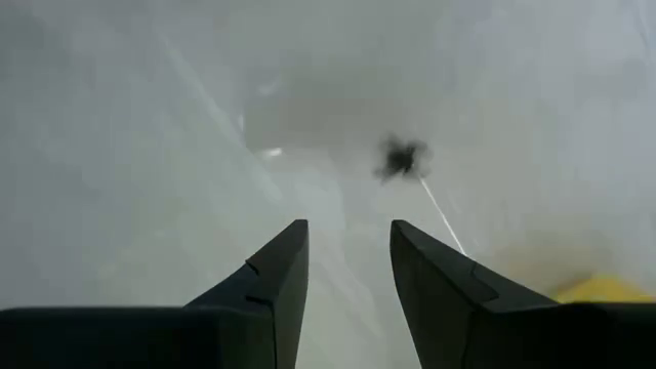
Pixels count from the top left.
Prompt: how far the dark spider from gripper fingers
Response: About 11.0 cm.

